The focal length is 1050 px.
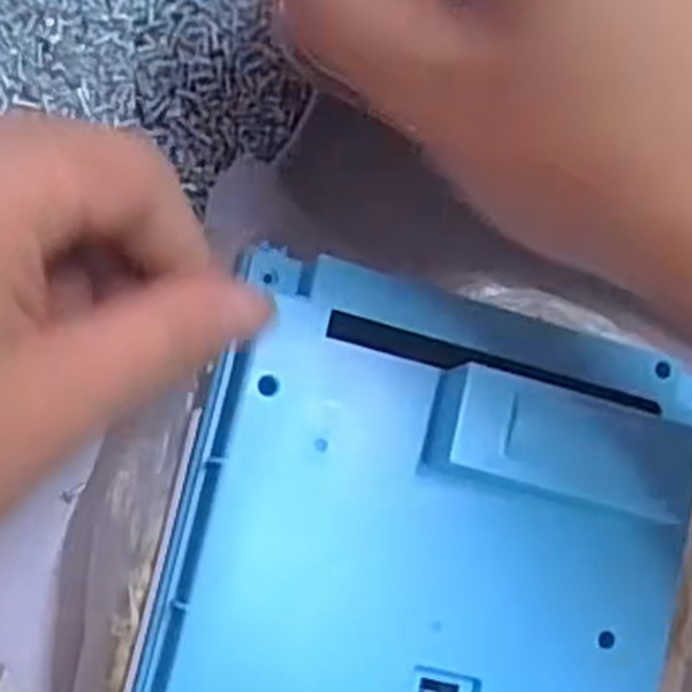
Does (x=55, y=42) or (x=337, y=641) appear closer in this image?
(x=337, y=641)

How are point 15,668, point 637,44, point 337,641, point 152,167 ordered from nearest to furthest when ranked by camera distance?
point 637,44 < point 152,167 < point 337,641 < point 15,668

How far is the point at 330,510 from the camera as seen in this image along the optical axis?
0.25 meters

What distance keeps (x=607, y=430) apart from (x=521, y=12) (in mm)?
107

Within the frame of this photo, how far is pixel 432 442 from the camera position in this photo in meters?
0.25

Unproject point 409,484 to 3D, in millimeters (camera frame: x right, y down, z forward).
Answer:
(15, 33, 249)

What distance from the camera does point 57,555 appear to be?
0.927 feet

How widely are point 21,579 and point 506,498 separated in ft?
0.44

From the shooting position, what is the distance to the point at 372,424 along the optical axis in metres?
0.25

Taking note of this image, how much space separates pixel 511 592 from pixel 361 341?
70 millimetres

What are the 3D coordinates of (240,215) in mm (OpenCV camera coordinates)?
(-28, -34, 278)

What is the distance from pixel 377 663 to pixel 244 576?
0.04 m

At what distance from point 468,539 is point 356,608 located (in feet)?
0.10

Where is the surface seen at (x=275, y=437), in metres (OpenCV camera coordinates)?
(-0.016, 0.022, 0.244)

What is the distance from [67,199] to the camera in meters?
0.19

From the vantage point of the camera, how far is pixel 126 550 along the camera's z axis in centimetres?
25.2

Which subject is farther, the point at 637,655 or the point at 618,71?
the point at 637,655

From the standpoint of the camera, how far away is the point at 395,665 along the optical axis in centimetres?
24.2

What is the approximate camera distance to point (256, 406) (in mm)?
244

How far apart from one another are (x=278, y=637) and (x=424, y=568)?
3.8 centimetres

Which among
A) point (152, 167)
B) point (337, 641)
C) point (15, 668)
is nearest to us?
point (152, 167)

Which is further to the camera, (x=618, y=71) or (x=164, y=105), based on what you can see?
(x=164, y=105)

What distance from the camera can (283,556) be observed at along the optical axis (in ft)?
0.79
